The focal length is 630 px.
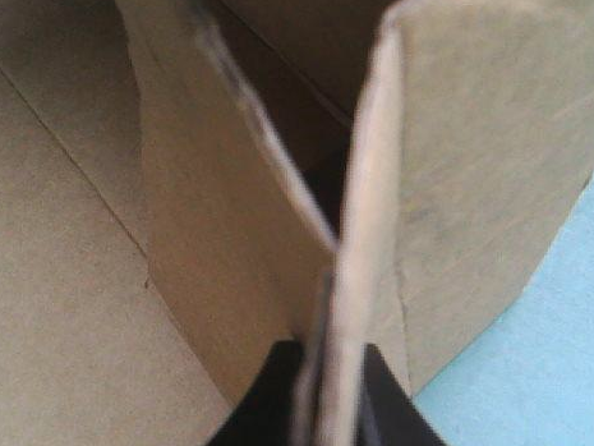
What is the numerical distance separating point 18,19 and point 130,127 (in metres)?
0.083

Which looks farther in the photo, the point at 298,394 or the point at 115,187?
the point at 115,187

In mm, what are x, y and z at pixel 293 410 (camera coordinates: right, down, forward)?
(-1, 27, 92)

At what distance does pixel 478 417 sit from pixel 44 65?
0.761ft

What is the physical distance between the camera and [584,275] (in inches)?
8.95

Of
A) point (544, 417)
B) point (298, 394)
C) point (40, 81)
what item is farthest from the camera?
point (40, 81)

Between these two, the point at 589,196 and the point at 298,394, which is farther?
the point at 589,196

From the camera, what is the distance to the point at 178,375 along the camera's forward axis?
22.8 centimetres

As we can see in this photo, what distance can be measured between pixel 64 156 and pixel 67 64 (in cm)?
4.7

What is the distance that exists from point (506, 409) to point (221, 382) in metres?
0.097

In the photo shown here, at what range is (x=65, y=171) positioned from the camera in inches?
10.37

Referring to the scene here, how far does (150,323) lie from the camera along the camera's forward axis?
0.236 m

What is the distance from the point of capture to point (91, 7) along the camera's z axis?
296 mm

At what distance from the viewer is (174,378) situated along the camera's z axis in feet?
0.746

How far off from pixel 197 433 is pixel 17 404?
6.6 centimetres

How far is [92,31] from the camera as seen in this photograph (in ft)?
0.953

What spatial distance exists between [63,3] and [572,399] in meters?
0.272

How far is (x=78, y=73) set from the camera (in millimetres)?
283

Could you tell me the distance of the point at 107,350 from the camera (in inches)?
9.20

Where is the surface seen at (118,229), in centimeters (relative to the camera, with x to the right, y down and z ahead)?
(-7.0, 0.3, 25.2)

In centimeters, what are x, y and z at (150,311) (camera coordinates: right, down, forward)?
(-5.5, 3.3, 23.8)

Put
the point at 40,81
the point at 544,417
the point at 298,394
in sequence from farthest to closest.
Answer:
the point at 40,81 > the point at 544,417 > the point at 298,394

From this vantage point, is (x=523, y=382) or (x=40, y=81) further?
(x=40, y=81)
